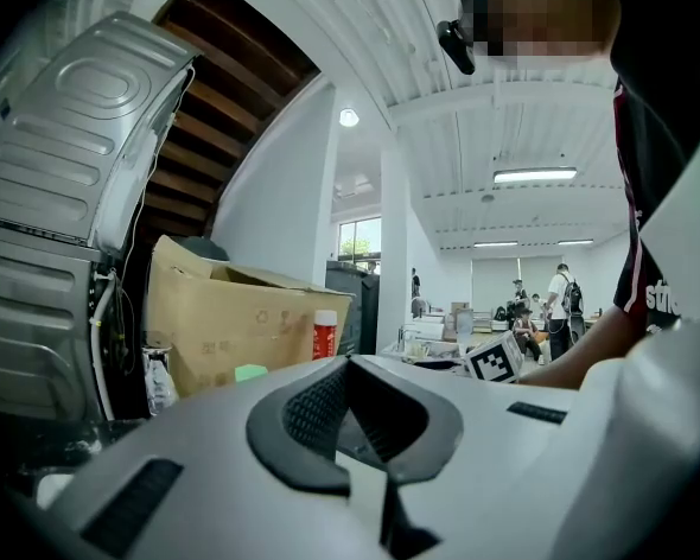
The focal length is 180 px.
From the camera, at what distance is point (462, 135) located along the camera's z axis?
1531 mm

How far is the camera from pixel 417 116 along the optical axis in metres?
1.253

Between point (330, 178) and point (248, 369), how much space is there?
3.269ft

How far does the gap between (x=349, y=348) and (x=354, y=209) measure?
570.3 centimetres

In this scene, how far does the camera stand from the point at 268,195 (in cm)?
115.6

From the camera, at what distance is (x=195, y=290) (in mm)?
255

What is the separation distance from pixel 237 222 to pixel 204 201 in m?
0.536

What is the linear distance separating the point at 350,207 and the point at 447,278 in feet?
14.377

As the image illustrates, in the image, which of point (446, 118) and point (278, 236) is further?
point (446, 118)

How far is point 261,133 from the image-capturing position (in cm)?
115.9

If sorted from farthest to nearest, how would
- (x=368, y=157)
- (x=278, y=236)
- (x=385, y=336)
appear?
(x=368, y=157) → (x=385, y=336) → (x=278, y=236)

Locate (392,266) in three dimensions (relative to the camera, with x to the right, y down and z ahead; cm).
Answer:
(36.6, -11.7, 153.1)

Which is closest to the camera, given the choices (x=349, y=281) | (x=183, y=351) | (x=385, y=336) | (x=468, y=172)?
(x=183, y=351)

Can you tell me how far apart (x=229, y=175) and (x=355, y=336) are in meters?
1.847

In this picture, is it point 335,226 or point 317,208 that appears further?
point 335,226

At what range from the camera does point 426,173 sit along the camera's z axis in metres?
2.364

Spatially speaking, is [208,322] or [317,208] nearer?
[208,322]

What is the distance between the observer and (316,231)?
0.855m

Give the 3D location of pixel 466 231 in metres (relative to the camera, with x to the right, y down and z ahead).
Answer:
(3.223, -1.290, 4.357)

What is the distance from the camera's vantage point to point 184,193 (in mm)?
1211

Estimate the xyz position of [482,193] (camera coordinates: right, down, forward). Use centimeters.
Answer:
(230.3, -145.7, 251.4)

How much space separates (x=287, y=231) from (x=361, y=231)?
211.89 inches

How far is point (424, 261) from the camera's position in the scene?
21.710 ft
